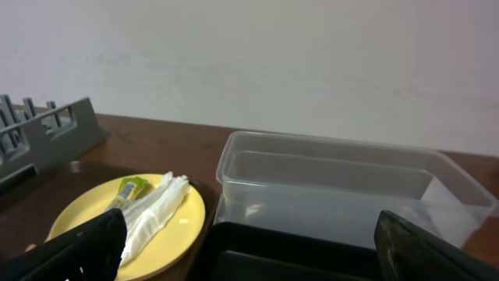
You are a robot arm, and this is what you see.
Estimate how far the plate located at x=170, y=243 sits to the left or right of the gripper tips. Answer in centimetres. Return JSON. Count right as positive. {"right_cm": -9.9}
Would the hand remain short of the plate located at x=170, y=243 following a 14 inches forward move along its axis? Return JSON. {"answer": false}
